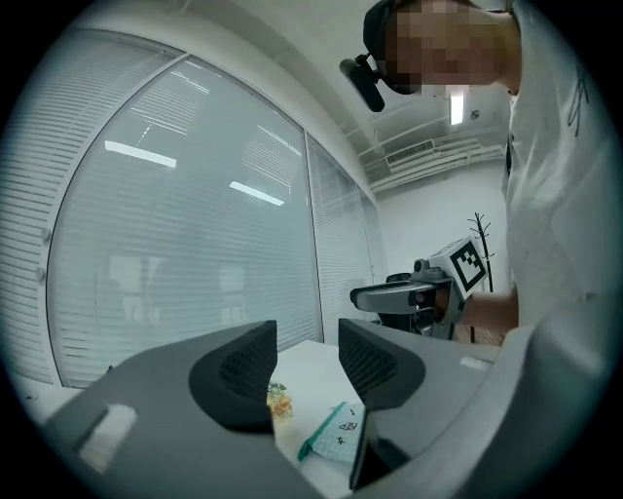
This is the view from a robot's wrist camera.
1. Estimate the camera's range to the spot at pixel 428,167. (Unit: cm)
It's roughly 188.0 cm from the lens.
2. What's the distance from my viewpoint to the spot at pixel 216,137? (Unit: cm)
I'd estimate 47.7 cm.
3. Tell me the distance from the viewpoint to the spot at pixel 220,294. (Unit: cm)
Approximately 42.9 cm.
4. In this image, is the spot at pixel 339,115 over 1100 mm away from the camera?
Yes
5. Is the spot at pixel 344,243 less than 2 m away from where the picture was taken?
Yes
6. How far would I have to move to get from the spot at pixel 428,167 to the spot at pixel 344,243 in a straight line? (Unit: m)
About 2.250 m apart.
